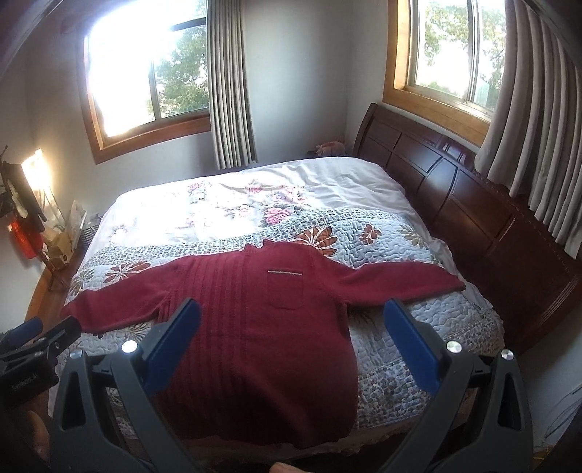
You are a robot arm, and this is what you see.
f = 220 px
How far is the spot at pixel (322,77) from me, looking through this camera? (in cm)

around 158.5 cm

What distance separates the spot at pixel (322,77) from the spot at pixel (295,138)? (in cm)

around 64.6 cm

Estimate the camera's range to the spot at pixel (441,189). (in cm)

around 93.4 cm

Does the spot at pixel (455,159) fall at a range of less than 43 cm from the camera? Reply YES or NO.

NO

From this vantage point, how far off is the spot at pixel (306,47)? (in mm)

around 1356 mm

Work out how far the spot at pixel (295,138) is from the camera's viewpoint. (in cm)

around 190.8 cm

